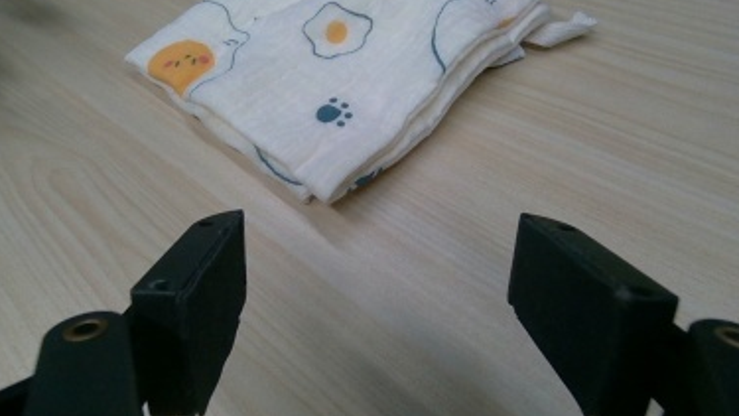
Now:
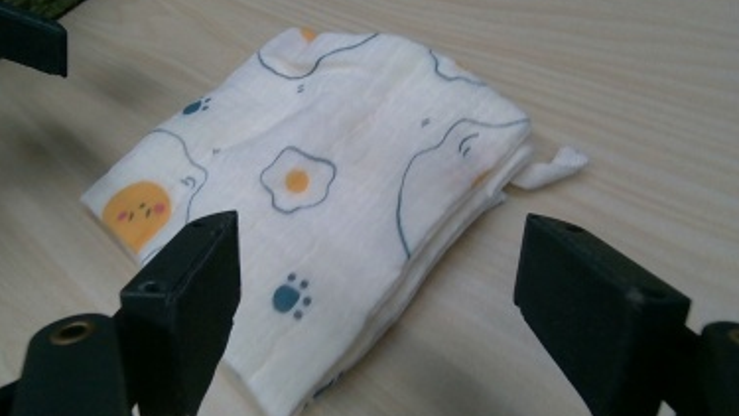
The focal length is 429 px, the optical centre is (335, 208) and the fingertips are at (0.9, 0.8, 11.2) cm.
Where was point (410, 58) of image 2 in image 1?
out of view
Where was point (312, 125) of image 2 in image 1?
out of view
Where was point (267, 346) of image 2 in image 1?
[312, 143]
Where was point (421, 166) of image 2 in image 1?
[453, 8]
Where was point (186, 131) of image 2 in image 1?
[229, 1]
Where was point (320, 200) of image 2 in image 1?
[357, 48]
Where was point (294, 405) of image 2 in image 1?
[340, 181]
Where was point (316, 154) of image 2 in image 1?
[355, 10]
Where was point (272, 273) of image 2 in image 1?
[315, 98]
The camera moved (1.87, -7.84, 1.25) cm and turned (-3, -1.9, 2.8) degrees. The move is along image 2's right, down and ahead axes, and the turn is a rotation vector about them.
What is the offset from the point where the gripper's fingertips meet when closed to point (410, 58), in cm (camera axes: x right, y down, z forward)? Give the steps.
Match in image 1: out of view, so can't triangulate
Depth by eye ≈ 17.8 cm
Right of the camera = (x - centre x) × depth / focal length = (410 - 335) × 17.8 / 429 = 3.1 cm
Down from the camera = (y - centre y) × depth / focal length = (58 - 208) × 17.8 / 429 = -6.2 cm
From the fingertips = (right, down, depth) - fingertips = (3.1, -6.2, 17.8) - (0.9, 0.8, 11.2) = (2.2, -7.0, 6.6) cm
Would closing now pinch that exact spot? no
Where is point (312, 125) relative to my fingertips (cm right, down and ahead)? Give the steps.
Match in image 1: out of view, so can't triangulate
Depth by eye ≈ 17.8 cm
Right of the camera = (x - centre x) × depth / focal length = (312 - 335) × 17.8 / 429 = -1.0 cm
Down from the camera = (y - centre y) × depth / focal length = (125 - 208) × 17.8 / 429 = -3.4 cm
From the fingertips = (right, down, depth) - fingertips = (-1.0, -3.4, 17.8) - (0.9, 0.8, 11.2) = (-1.9, -4.2, 6.6) cm
Would closing now pinch that exact spot? no
